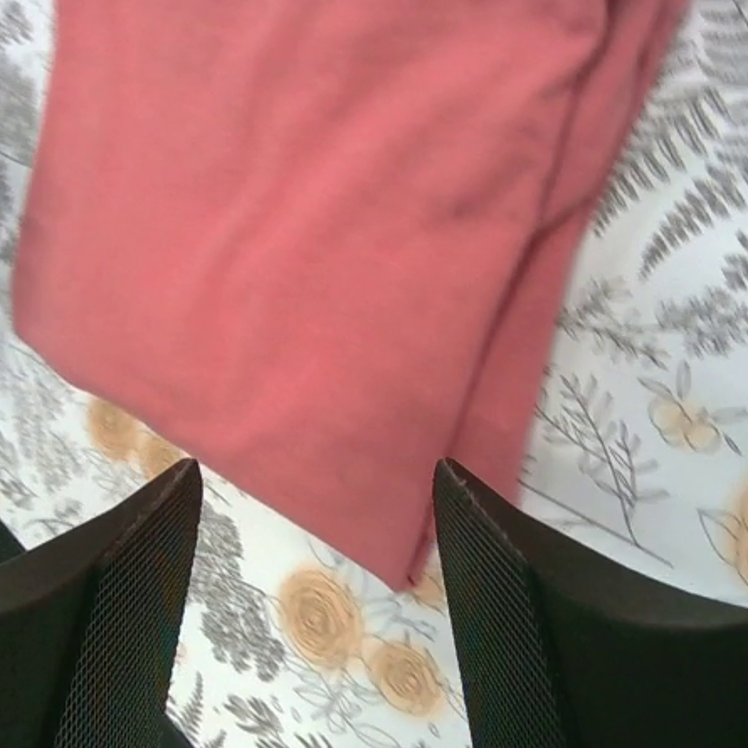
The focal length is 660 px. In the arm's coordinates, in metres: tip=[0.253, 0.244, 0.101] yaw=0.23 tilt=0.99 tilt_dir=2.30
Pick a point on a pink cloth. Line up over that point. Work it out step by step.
Pink cloth: at (315, 192)
Where the gripper would land: (452, 440)
Error right in the picture ≈ -0.048 m
Error up in the picture ≈ 0.081 m
Picture right, in the arm's axes = (cos(yaw), sin(yaw)) = (cos(0.23), sin(0.23)) = (0.974, 0.228)
Picture up, in the arm's axes = (-sin(yaw), cos(yaw)) = (-0.228, 0.974)
Move = error right × picture right + error up × picture up = -0.048 × (0.974, 0.228) + 0.081 × (-0.228, 0.974) = (-0.065, 0.068) m
New position = tip + move = (0.253, 0.244) + (-0.065, 0.068) = (0.188, 0.312) m
Distance to move = √((-0.065)² + 0.068²) = 0.094 m
Lined up before moving (within 0.02 m)? 0.094 ≥ 0.02, so no
